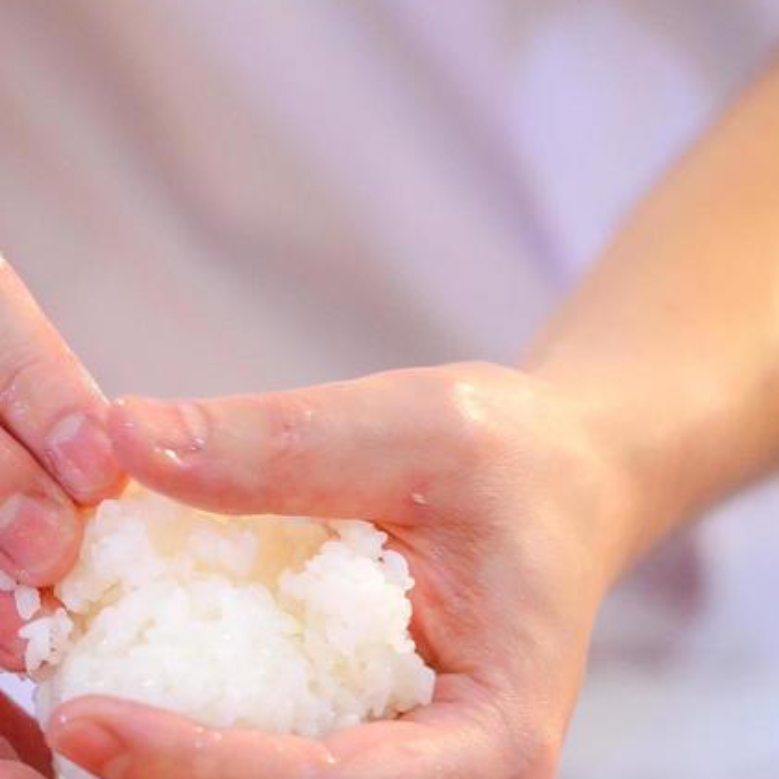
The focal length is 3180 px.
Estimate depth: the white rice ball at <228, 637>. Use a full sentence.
From where the picture was taken, the white rice ball at <228, 637> is about 60.5 centimetres away.
